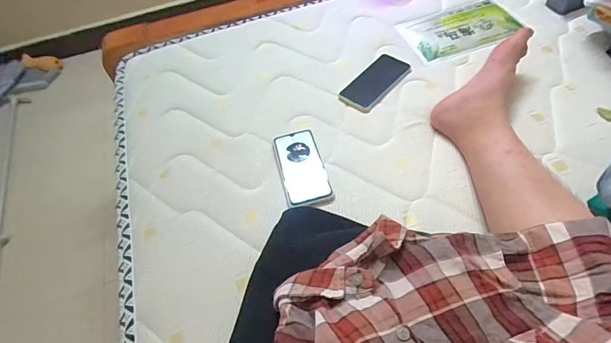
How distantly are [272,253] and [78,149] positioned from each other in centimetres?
135.4

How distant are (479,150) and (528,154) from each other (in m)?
0.066

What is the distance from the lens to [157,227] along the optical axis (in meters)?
0.612

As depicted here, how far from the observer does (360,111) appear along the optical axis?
2.357ft

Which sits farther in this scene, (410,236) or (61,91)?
(61,91)

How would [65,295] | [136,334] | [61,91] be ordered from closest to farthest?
[136,334] < [65,295] < [61,91]

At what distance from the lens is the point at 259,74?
81.7cm

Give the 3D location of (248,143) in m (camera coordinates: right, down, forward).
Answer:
(-0.103, -0.051, 0.695)

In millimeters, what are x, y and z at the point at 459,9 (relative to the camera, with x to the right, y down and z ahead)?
(355, -376, 880)

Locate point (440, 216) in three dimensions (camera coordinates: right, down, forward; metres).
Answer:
(0.203, 0.068, 0.571)

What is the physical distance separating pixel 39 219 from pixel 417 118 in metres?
1.251

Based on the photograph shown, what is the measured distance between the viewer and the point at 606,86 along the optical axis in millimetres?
705

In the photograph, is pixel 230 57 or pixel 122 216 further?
pixel 230 57

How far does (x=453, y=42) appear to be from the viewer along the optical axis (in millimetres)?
809

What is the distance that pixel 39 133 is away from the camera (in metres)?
1.408

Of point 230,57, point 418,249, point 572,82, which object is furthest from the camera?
point 230,57

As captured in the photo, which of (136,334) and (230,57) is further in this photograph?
(230,57)

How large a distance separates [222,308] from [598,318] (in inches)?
16.65

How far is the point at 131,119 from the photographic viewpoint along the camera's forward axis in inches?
29.58

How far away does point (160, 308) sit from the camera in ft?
1.731

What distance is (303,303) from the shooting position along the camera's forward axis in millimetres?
383

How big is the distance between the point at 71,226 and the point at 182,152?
0.944m

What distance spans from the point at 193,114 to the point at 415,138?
0.429 metres
